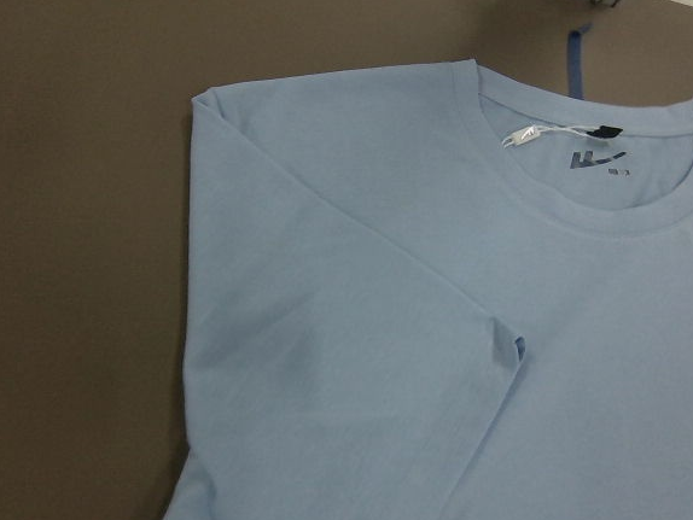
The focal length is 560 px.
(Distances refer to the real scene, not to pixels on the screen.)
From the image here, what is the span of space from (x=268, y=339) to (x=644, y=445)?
19.7 centimetres

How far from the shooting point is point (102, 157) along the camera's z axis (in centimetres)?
28.6

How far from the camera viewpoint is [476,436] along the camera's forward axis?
0.269m

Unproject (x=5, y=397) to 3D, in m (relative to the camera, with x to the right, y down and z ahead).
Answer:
(-0.145, 0.059, 0.237)

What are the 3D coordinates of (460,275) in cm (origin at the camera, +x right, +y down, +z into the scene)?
(6.1, 0.8, 29.9)

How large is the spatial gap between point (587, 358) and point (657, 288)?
6.7cm

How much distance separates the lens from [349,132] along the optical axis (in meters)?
0.319

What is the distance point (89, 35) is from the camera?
0.310 meters

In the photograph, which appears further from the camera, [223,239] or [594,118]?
[594,118]

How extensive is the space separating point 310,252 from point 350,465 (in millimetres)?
105

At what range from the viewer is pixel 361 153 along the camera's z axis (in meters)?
0.316

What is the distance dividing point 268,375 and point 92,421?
3.05 inches

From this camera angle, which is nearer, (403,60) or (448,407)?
(448,407)

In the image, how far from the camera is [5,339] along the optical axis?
24.6 cm

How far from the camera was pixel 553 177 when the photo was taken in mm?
337

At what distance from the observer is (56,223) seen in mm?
269

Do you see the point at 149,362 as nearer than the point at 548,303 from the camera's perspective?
Yes

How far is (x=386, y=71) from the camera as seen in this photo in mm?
341

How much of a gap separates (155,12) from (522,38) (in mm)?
231

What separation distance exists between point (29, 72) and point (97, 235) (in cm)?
10.1

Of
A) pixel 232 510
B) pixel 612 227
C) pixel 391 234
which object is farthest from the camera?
pixel 612 227

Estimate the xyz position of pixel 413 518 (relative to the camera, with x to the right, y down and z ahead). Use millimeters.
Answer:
(30, 115, 249)

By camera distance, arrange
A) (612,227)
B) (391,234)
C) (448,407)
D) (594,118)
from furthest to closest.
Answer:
(594,118), (612,227), (391,234), (448,407)
